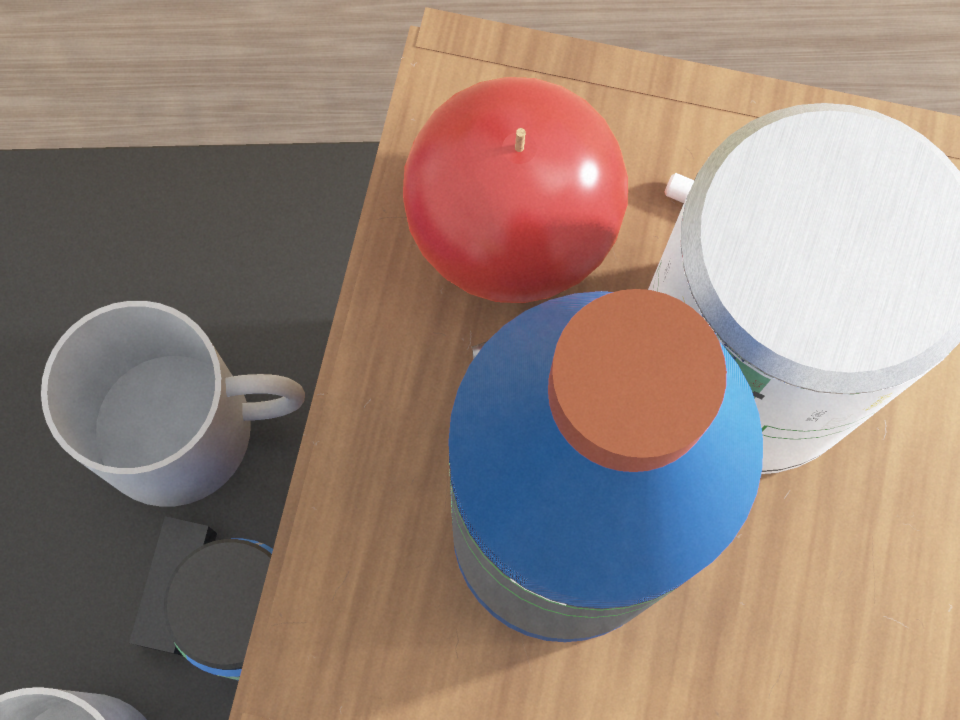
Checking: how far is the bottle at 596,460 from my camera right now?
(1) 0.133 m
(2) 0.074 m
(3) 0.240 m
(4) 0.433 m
(3)
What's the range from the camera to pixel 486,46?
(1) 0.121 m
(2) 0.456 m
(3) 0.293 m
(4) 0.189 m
(2)
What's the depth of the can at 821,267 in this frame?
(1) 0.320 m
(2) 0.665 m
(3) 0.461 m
(1)
